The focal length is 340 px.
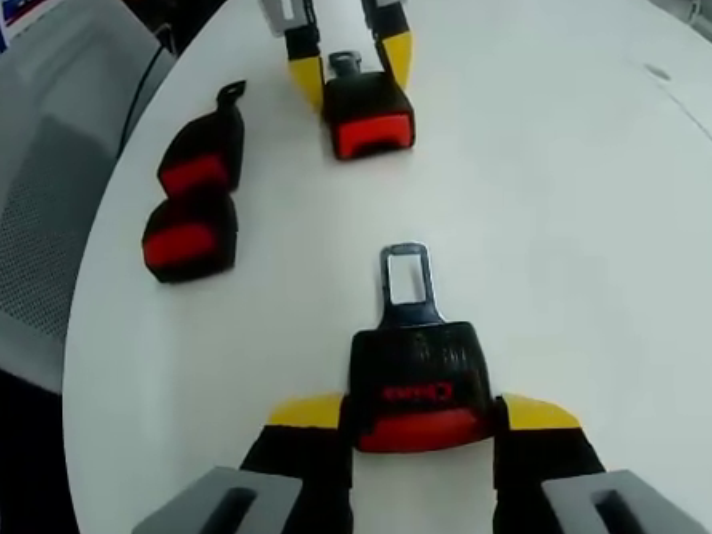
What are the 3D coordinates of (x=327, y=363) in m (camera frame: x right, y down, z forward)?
(-0.013, 0.042, 0.144)

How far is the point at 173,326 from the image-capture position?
16.1 centimetres

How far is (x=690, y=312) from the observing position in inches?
4.95

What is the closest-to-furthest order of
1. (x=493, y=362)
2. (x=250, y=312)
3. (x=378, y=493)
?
(x=378, y=493) → (x=493, y=362) → (x=250, y=312)

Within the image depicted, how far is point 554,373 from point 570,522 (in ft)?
0.332

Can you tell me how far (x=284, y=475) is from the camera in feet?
0.217

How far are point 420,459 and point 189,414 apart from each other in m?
0.106

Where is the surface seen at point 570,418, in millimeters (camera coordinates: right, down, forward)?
(59, 45, 76)

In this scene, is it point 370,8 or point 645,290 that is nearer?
point 645,290

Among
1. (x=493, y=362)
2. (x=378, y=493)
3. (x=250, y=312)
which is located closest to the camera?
(x=378, y=493)

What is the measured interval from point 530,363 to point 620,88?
0.317 metres

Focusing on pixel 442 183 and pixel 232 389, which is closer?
pixel 232 389

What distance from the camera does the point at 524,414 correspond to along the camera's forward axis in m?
0.084

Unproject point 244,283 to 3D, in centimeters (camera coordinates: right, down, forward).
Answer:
(-5.9, 0.9, 17.0)

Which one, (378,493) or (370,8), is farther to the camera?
(370,8)

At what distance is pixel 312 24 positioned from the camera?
0.573 ft

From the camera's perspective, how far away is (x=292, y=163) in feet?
0.707

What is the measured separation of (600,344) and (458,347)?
8.0 centimetres

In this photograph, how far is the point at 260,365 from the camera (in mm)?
147

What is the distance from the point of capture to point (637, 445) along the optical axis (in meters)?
0.099

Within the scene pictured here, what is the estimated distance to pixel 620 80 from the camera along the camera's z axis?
24.1 centimetres

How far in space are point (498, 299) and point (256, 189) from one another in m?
0.157

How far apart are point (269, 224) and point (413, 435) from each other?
0.137m
